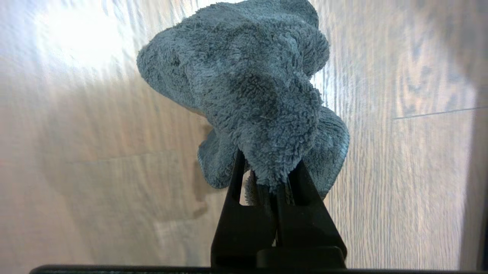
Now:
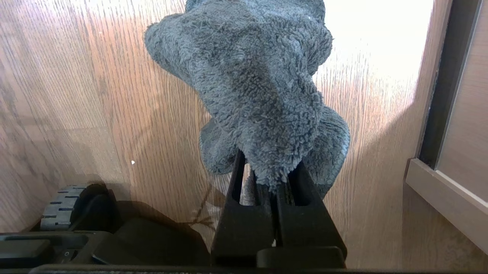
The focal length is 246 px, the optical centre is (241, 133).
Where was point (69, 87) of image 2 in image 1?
out of view
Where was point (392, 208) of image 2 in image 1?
out of view
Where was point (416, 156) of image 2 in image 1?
out of view
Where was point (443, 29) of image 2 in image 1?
[472, 218]
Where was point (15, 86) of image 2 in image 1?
out of view
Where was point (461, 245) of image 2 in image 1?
out of view
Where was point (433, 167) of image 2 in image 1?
out of view
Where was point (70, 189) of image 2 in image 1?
out of view
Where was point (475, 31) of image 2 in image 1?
out of view
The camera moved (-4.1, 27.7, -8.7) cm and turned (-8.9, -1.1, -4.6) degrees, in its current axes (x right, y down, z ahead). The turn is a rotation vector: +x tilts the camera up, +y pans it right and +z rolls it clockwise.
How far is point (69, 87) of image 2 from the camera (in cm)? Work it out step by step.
Same point in image 1: out of view, so can't triangulate
Depth ≈ 45.0 cm
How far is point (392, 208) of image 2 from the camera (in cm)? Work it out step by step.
Same point in image 1: out of view, so can't triangulate
Depth ≈ 56.8 cm
